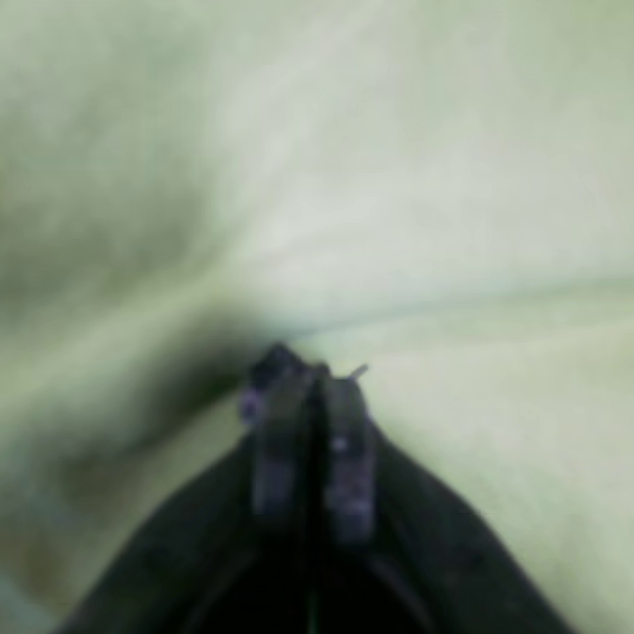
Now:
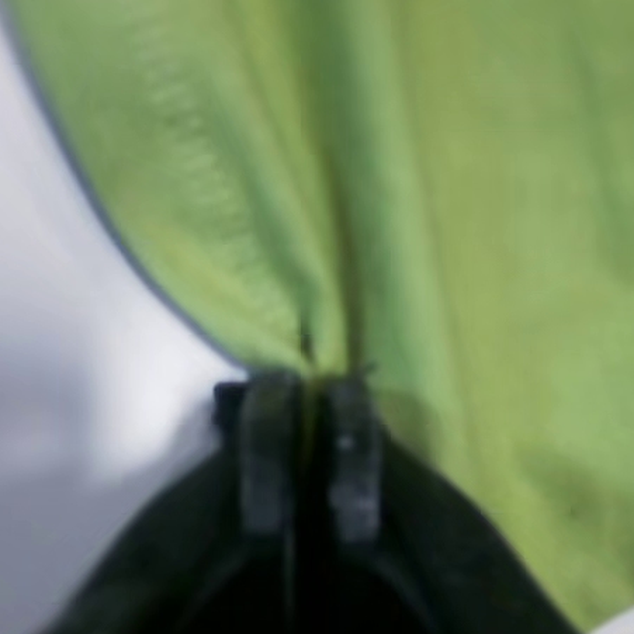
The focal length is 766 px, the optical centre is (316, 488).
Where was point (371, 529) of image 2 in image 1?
on the gripper
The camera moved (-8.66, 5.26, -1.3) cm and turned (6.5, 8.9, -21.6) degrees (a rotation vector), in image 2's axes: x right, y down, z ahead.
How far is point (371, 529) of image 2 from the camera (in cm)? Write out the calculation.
Match in image 1: it moves with the camera, so can't triangulate
Depth ~ 8.5 cm
